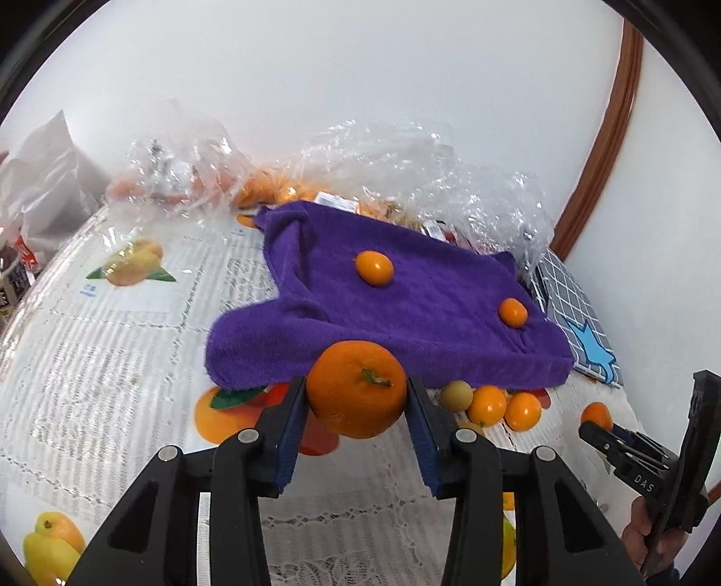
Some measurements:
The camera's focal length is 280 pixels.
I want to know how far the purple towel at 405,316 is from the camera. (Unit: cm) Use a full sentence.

The purple towel at 405,316 lies at roughly 25.7 centimeters from the camera.

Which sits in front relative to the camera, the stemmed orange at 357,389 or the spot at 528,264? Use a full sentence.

Of the stemmed orange at 357,389 and the spot at 528,264, the camera is closer to the stemmed orange at 357,389.

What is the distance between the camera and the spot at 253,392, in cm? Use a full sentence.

Relative to the camera, the spot at 253,392 sits at a depth of 15.0 centimeters.

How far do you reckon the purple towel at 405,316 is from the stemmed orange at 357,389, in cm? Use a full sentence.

The purple towel at 405,316 and the stemmed orange at 357,389 are 16.6 centimeters apart.

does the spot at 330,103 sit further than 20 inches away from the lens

Nope.

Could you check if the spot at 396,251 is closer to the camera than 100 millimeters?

Nope.

